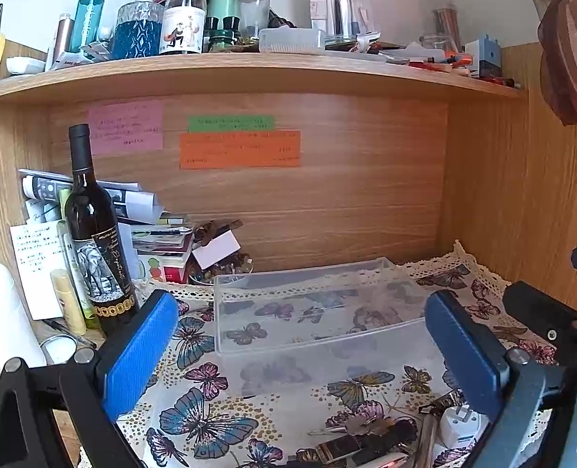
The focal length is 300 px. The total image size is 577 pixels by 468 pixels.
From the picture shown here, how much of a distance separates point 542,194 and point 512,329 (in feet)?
0.672

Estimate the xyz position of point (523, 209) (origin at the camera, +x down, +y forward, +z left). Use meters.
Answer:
(-0.030, 0.362, -0.368)

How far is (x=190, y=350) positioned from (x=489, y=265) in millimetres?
500

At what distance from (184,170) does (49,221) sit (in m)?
0.244

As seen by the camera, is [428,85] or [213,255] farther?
[213,255]

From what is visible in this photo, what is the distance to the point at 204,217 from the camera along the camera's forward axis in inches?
20.13

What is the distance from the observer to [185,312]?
41.4 centimetres

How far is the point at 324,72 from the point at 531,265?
1.363 ft

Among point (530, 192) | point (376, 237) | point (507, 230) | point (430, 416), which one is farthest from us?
point (376, 237)

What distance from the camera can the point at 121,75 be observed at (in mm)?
233

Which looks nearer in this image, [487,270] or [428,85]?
[428,85]

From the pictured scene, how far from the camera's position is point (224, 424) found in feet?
0.812

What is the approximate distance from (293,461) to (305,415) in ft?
0.189

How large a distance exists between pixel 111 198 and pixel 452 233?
0.607 meters

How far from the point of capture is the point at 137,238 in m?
0.379

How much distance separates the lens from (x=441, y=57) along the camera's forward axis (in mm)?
290

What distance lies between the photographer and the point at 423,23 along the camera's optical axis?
17.78 inches

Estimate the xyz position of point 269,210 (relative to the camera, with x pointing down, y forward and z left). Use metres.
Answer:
(-0.042, 0.528, 0.034)

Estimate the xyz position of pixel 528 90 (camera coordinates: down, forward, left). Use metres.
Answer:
(-0.209, 0.302, -0.363)

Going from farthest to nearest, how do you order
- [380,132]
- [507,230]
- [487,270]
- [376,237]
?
[376,237] > [380,132] > [487,270] > [507,230]

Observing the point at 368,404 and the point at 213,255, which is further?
the point at 213,255

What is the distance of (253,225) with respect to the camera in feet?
1.740

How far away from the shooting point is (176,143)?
45.8 centimetres
